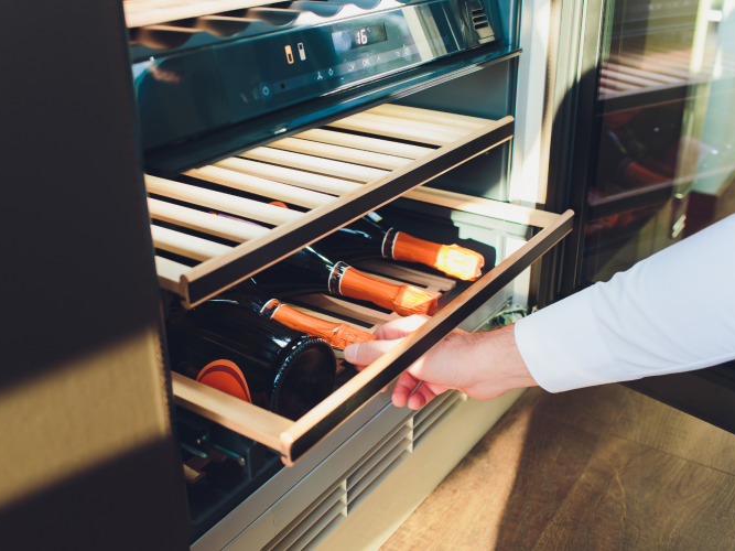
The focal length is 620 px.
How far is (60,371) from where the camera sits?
496 mm

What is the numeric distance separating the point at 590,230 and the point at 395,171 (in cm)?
71

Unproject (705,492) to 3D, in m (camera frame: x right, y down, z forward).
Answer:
(0.73, 0.47, 1.35)

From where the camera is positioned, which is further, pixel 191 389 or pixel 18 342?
pixel 191 389

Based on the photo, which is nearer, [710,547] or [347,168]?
[347,168]

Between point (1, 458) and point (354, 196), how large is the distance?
1.41 feet

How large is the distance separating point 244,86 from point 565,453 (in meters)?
1.18

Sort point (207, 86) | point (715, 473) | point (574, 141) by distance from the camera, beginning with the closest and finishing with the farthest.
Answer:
point (207, 86) < point (574, 141) < point (715, 473)

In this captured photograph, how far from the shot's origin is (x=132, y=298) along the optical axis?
20.9 inches

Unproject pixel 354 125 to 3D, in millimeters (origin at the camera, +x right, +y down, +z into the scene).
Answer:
(-21, -242, 990)

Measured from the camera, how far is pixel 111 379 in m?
0.53

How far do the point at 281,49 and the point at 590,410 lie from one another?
1286 millimetres

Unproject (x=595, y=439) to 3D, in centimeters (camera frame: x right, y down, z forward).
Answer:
(56, 40, 151)

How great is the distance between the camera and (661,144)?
1.54 meters

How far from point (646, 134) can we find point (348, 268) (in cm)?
88

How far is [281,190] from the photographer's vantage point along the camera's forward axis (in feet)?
2.44

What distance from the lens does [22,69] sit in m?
0.43

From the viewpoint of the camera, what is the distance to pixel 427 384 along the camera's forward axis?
41.7 inches

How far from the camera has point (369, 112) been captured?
1.08 m

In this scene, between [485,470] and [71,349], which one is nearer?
[71,349]

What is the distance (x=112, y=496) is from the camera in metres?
0.57

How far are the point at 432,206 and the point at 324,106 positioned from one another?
480mm

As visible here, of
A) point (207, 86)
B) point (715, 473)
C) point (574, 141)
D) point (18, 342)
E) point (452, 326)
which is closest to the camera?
point (18, 342)
